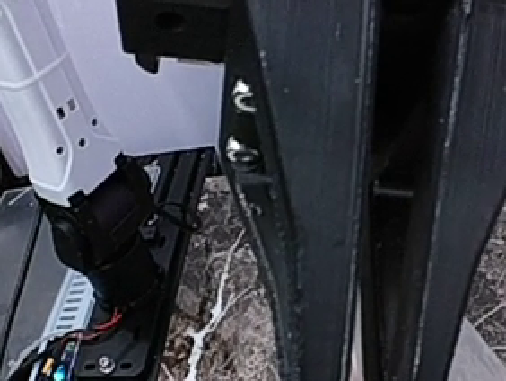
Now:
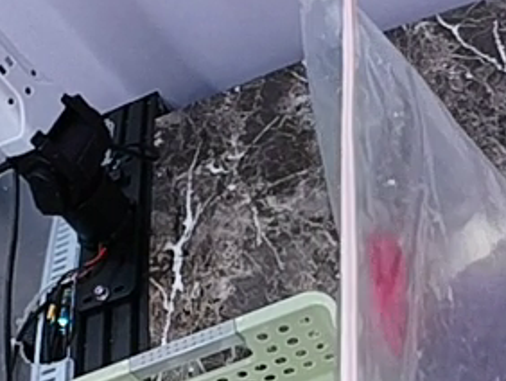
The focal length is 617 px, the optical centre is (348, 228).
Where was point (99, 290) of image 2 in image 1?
[104, 361]
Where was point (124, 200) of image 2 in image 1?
[153, 266]
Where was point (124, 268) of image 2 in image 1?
[136, 346]
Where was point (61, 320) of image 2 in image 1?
[57, 376]
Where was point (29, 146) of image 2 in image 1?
[65, 202]
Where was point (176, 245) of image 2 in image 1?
[198, 334]
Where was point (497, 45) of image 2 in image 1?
out of view
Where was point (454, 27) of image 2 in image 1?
out of view
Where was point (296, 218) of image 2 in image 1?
hidden
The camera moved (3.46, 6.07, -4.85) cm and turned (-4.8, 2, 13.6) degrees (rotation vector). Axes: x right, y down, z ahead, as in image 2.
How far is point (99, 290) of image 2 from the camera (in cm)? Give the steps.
Match in image 1: (104, 361)
Lens distortion: too large to triangulate
Depth by eye ~ 53.0 cm
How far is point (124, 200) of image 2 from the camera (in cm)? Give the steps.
Match in image 1: (153, 266)
Lens distortion: too large to triangulate
Depth by eye ~ 57.8 cm
